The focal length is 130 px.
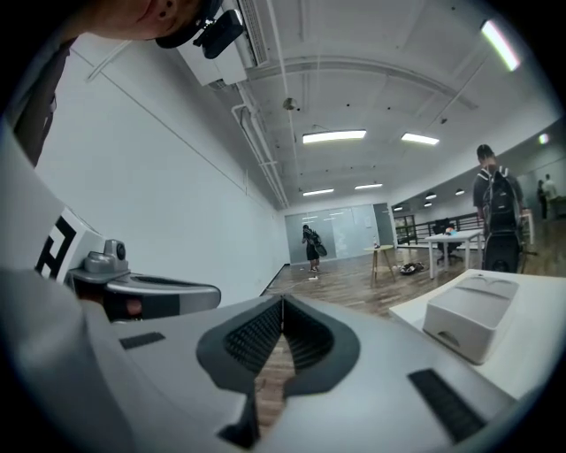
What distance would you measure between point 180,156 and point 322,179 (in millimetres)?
5298

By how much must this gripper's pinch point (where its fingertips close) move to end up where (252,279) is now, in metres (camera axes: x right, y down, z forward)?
(-0.591, 0.867, 2.281)

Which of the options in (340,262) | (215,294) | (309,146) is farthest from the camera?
(340,262)

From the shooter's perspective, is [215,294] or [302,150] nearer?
[215,294]

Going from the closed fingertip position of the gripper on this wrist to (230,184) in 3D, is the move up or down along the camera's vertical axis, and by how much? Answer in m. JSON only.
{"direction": "up", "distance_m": 0.784}

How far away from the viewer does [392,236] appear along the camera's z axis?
4.719 meters

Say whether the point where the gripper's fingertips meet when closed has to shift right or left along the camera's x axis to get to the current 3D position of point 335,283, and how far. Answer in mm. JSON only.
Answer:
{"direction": "right", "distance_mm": 1167}

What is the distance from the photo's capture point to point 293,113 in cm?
228.5

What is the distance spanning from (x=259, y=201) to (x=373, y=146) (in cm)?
395.2

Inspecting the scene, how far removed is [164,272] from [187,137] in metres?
1.339

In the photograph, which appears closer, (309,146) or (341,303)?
(341,303)

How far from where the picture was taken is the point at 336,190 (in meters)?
5.483

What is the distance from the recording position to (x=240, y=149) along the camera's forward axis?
2.434m

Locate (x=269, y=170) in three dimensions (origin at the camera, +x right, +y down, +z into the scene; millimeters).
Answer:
(-350, -1388, 2931)

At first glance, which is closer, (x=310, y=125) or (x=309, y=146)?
(x=310, y=125)

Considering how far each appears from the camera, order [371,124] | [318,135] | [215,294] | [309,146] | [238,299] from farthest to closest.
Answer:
[309,146], [371,124], [318,135], [238,299], [215,294]

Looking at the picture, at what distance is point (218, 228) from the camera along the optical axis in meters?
1.604

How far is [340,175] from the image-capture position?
17.237 ft

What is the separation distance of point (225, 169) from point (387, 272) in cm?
395.8

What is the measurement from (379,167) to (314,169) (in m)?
2.945

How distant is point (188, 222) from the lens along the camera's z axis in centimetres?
112.1

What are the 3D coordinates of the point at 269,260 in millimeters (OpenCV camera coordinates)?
(-420, 849, 3650)

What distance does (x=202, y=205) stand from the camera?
1345mm

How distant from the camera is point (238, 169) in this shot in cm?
231.3

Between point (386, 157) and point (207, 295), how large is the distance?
602.9 centimetres

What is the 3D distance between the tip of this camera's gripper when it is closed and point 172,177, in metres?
1.397

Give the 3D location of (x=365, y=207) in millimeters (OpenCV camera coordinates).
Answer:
(3562, -995, 5289)
